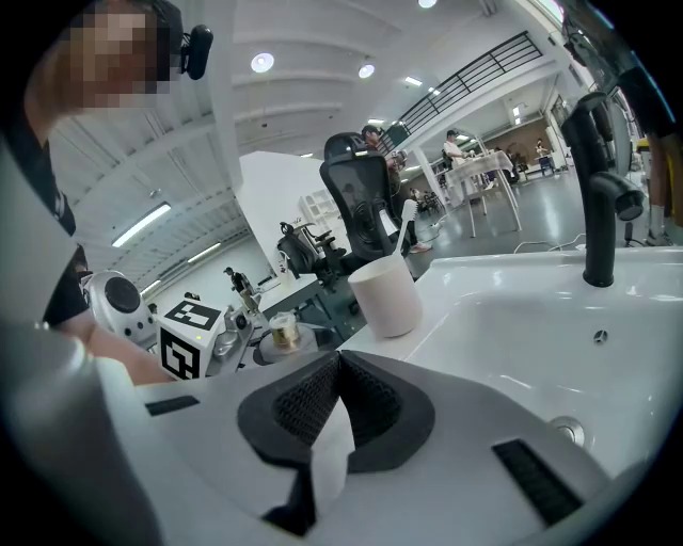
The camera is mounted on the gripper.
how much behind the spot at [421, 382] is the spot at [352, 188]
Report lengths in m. 0.8 m
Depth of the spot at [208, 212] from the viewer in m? 2.9 m
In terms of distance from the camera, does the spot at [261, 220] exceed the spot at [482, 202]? yes
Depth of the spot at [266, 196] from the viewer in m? 3.0 m
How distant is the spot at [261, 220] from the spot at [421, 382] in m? 3.4 m
